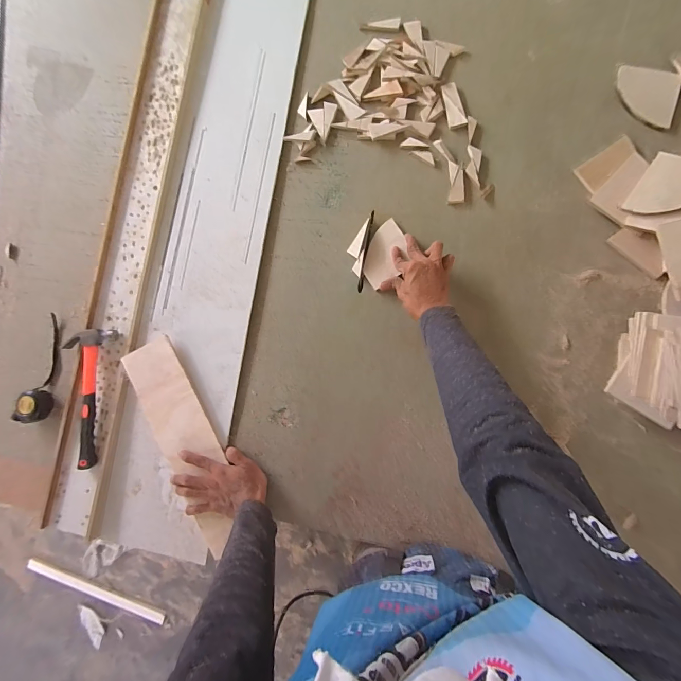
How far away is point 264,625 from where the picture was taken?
0.399 metres

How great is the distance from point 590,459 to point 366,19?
91.1 centimetres

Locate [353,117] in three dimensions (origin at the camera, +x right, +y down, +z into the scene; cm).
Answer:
(2.6, -43.2, 65.3)

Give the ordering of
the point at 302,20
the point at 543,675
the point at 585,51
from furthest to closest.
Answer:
the point at 302,20, the point at 585,51, the point at 543,675

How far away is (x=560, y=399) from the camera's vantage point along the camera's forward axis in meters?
0.568

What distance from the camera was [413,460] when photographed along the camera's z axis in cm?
59.8

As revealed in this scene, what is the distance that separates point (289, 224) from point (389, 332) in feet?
0.946

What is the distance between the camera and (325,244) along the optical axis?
65.4cm

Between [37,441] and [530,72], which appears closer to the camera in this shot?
[530,72]

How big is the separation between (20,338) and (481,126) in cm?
101.8

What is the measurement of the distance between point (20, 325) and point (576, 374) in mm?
1089

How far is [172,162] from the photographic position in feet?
2.287

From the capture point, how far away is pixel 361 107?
0.652m

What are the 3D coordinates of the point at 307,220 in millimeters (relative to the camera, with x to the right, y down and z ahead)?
(-63, -234, 663)

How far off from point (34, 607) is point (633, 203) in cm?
254.3

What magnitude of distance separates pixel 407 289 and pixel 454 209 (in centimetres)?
19.6

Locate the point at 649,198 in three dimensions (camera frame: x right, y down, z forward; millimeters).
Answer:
(495, -227, 534)

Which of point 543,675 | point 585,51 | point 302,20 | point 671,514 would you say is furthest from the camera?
point 302,20

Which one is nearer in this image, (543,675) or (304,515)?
(543,675)

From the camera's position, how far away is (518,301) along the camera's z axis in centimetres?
58.8

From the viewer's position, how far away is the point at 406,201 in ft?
2.091

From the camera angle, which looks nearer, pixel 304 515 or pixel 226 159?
pixel 304 515

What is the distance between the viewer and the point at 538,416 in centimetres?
57.9
